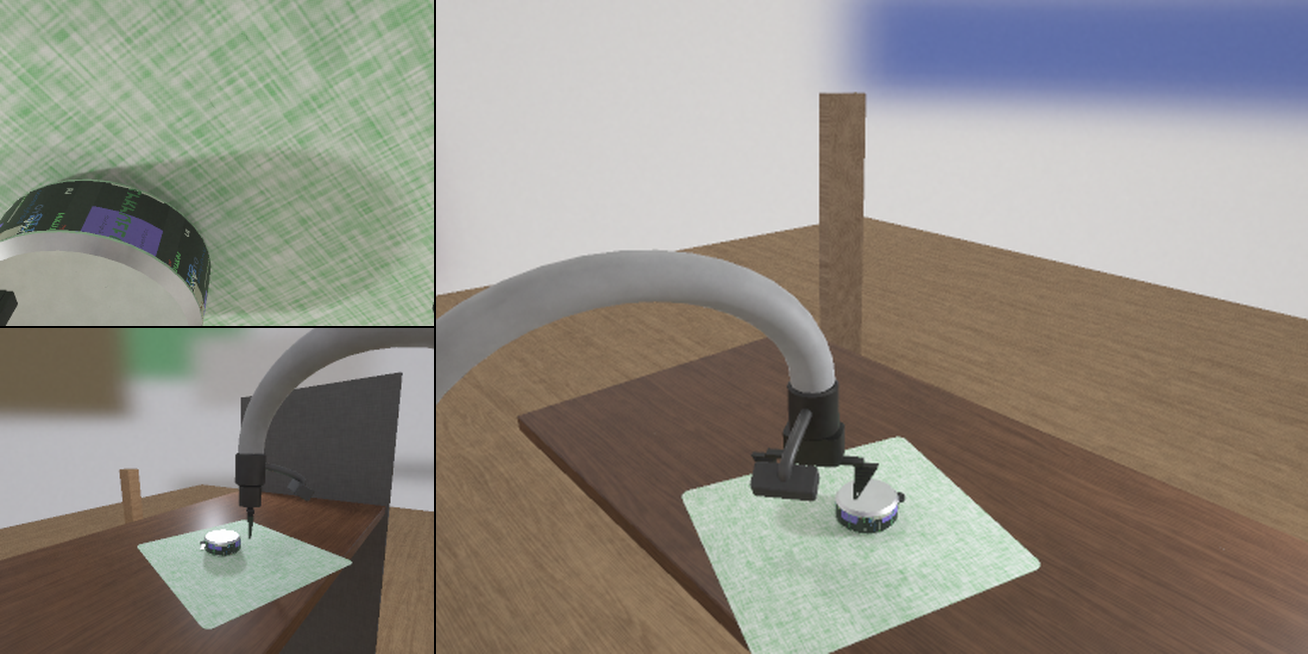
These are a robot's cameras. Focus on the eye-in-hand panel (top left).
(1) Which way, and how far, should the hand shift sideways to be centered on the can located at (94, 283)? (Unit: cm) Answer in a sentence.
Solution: Lining my fingers up with the can located at (94, 283) takes a sideways move of 4.9 cm left.
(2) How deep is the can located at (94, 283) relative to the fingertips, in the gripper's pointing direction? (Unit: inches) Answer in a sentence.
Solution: The forward distance from the fingertips along the gripper's pointing direction to the can located at (94, 283) is 1.4 in.
